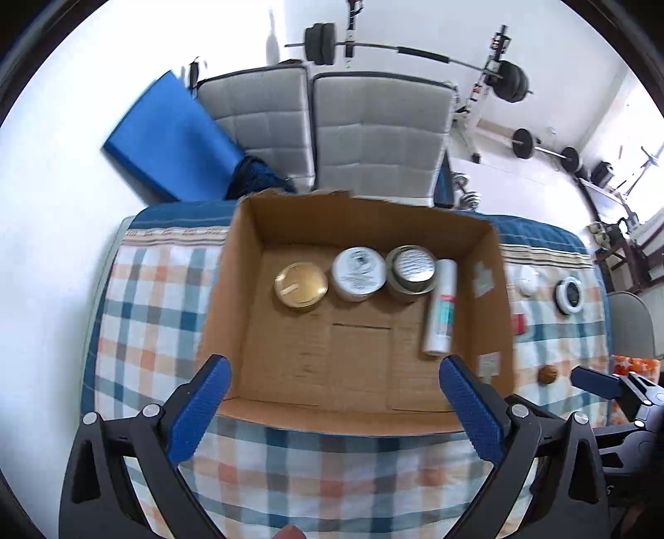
what is distance of the spot at 264,491 to the camera
Answer in metres.

0.255 m.

Between the open cardboard box at 226,290 and the spot at 413,355, what's closest to the camera? (Use "N/A" if it's out of view.)

The open cardboard box at 226,290.

Any white cream jar in view? (yes/no)

Yes.

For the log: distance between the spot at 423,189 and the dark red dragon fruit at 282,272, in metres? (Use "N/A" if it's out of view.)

N/A

I want to know how far the spot at 186,261 is from the gold-lidded tin at 300,285. Answer in metres. (Use "N/A" if it's out of view.)

0.218 m.

